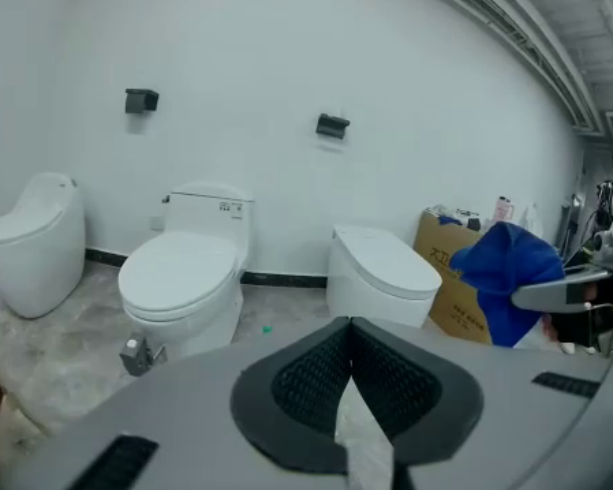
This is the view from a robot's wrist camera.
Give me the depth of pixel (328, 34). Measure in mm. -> Around 872 millimetres.
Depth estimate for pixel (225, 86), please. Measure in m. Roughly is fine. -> Approximately 0.96 metres.
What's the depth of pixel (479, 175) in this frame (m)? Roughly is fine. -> It's roughly 1.31 metres from the lens.
